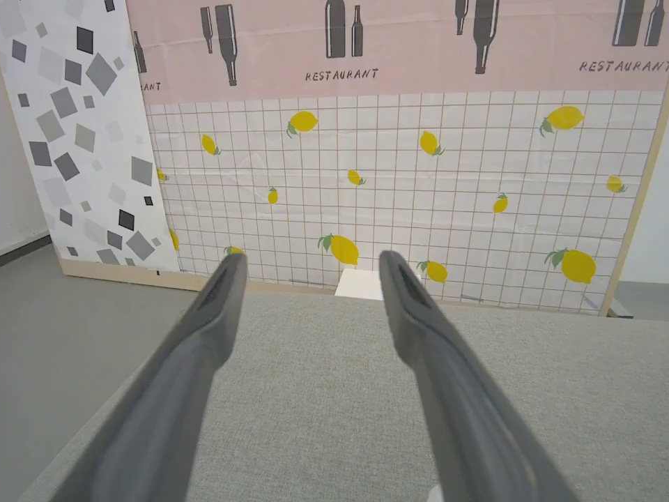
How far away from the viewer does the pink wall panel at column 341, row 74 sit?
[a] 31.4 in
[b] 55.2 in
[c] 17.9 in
a
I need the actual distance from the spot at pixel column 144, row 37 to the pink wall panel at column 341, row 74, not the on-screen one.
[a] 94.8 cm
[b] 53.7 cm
b
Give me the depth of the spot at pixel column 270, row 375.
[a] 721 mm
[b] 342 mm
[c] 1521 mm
b
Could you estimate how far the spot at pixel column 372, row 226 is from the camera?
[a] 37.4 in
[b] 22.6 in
a
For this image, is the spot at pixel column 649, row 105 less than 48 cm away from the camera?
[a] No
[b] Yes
a
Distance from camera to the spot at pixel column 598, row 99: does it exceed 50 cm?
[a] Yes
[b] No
a
